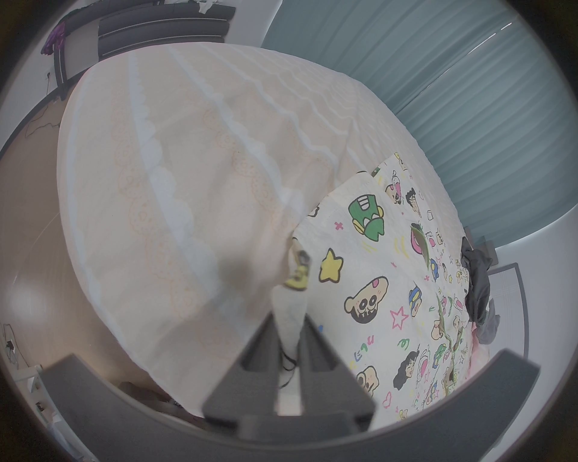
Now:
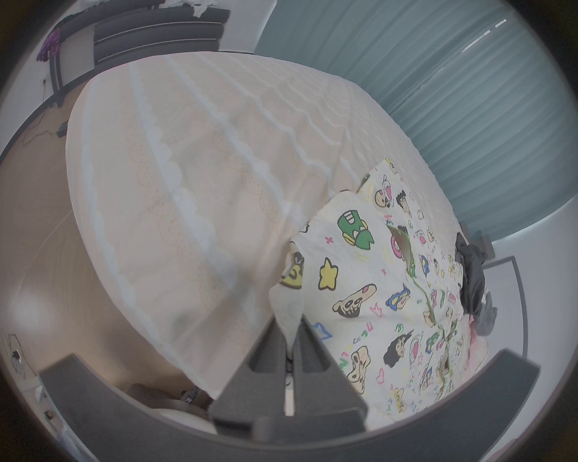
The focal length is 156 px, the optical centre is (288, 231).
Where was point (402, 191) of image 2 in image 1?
[412, 189]
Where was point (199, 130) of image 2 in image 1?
[190, 108]
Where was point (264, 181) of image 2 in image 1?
[259, 163]
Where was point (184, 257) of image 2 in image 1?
[154, 249]
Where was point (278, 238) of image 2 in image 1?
[273, 230]
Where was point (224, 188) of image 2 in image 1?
[210, 168]
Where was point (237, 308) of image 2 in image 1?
[215, 317]
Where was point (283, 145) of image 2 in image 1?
[284, 128]
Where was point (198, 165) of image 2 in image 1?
[183, 143]
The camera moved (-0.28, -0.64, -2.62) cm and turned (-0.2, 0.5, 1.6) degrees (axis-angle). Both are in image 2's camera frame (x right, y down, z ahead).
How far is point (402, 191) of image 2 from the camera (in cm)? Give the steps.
Same point in image 1: (412, 189)
Lens distortion: too large to triangulate
Depth ≈ 28.6 cm
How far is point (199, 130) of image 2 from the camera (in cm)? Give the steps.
Same point in image 1: (190, 108)
Lens distortion: too large to triangulate
Depth ≈ 13.2 cm
